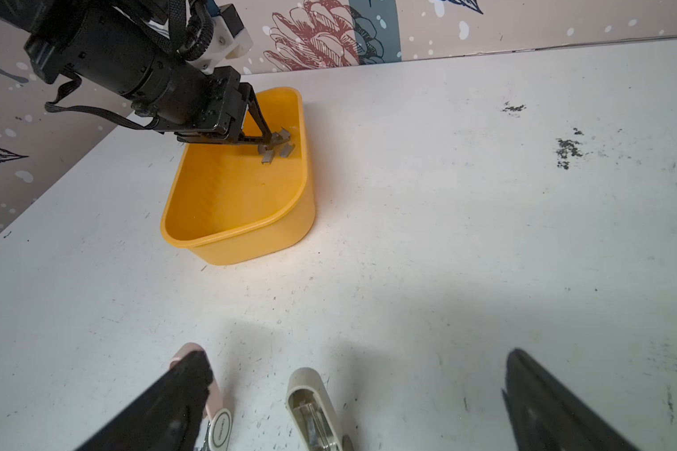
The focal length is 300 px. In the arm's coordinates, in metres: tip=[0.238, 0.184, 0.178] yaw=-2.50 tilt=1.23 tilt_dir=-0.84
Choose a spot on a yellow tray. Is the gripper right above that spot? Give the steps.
Yellow tray: pixel (240, 209)
Going straight down, the gripper lands at: (411, 436)
Gap right in the picture ≈ -0.192 m
Gap up in the picture ≈ 0.228 m
Picture right, in the arm's axes = (cos(yaw), sin(yaw)) = (cos(-2.50), sin(-2.50)) = (-0.801, -0.598)
Picture up, in the arm's axes = (-sin(yaw), cos(yaw)) = (0.598, -0.801)
Move = gap right × picture right + gap up × picture up = -0.192 × (-0.801, -0.598) + 0.228 × (0.598, -0.801) = (0.290, -0.068) m
Goal = tip + move = (0.238, 0.184) + (0.290, -0.068) = (0.528, 0.116) m
Length of the move = √(0.290² + (-0.068)²) = 0.298 m
Lined up (within 0.02 m)? 0.298 ≥ 0.02, so no
